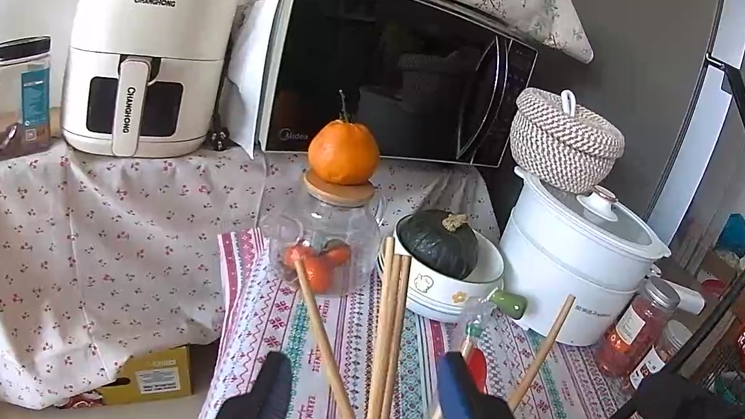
Input: Please work out how wide the dark green squash is. Use a full sentence.
Output: The physical width of the dark green squash comes out to 10.0 centimetres.
Input: What depth does the camera see the dark green squash at? Use a full sentence.
Output: Along the camera's viewing axis, the dark green squash is 45.4 centimetres out.
